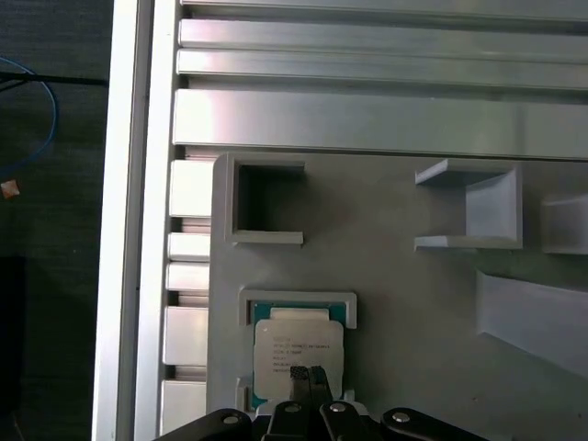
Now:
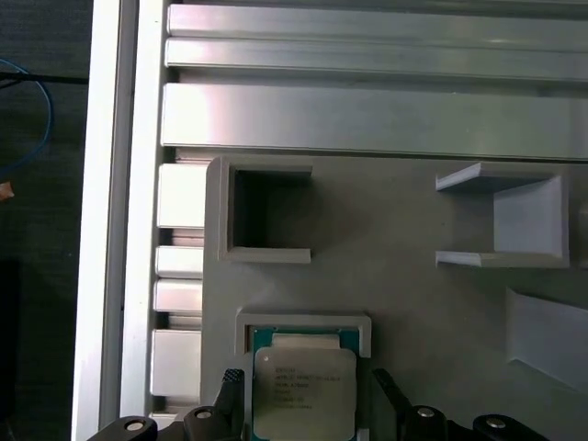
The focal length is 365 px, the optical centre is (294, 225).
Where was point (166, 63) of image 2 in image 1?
[178, 71]
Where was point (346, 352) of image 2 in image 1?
[335, 323]
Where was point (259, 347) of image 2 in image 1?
[259, 319]
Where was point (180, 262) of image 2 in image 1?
[189, 247]
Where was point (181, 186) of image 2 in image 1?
[191, 179]
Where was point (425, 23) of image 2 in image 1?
[407, 36]
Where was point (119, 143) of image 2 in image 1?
[136, 142]
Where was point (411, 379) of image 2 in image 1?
[392, 350]
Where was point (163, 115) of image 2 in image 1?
[174, 117]
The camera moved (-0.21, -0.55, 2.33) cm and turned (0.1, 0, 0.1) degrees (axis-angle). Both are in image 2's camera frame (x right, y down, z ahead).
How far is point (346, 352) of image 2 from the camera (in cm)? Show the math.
Match in image 1: (335, 323)
Lens distortion: small
Corrected for the turn = (335, 323) rotated by (-0.1, 0, -0.1) degrees = (335, 324)
Shift in y = 324 - 352 = -28 px
Pixels from centre = 324 - 225 = 99 px
Depth = (focal length · move down - pixels from centre · move ahead) / shift = (365 · (-0.55) - 99 · 2.33) / (-28) = (-200.75 - 230.67) / (-28) = -431.42 / (-28) = 15.4 cm
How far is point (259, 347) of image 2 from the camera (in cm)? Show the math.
Match in image 1: (259, 319)
Lens distortion: small
Corrected for the turn = (259, 319) rotated by (-0.1, 0, -0.1) degrees = (259, 320)
Shift in y = 320 - 347 = -27 px
Pixels from centre = 320 - 225 = 95 px
Depth = (focal length · move down - pixels from centre · move ahead) / shift = (365 · (-0.55) - 95 · 2.33) / (-27) = (-200.75 - 221.35) / (-27) = -422.1 / (-27) = 15.6 cm
